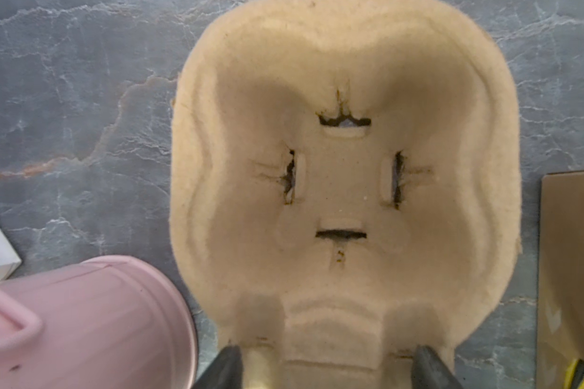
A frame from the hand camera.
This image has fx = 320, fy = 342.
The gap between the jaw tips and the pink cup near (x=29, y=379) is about 8.5 centimetres.
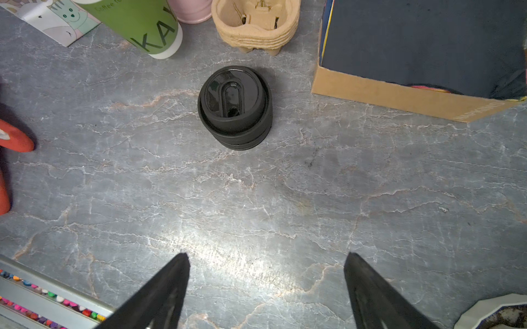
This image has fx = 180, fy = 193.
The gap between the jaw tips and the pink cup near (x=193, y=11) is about 33.2 centimetres.
